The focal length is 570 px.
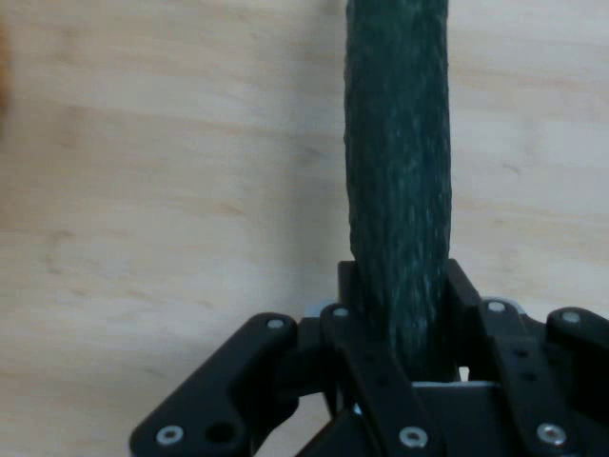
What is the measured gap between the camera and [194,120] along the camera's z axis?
0.977 feet

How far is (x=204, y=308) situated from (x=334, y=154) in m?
0.100

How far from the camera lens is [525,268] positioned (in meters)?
0.271

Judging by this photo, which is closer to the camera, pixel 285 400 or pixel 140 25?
pixel 285 400

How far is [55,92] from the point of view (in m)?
0.303

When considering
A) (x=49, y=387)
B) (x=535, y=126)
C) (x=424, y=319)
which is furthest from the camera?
(x=535, y=126)

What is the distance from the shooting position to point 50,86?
304 mm

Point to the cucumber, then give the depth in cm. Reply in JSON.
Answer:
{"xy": [397, 181], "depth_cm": 17.5}

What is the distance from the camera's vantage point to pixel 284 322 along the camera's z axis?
14.7 centimetres

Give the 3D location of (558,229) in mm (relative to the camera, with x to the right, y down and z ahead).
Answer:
(121, 1, 277)

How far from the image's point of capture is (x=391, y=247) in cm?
17.3

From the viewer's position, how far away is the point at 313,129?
0.296m

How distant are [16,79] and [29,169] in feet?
0.176

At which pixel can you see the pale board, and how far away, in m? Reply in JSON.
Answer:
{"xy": [161, 190], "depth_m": 0.286}

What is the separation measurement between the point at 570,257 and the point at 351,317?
172 millimetres

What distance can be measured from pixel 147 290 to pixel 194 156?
7.1cm

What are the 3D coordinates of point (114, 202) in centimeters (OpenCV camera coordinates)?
(-9.3, -1.2, 28.4)

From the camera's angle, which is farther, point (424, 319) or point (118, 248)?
point (118, 248)

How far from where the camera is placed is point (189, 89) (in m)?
0.303
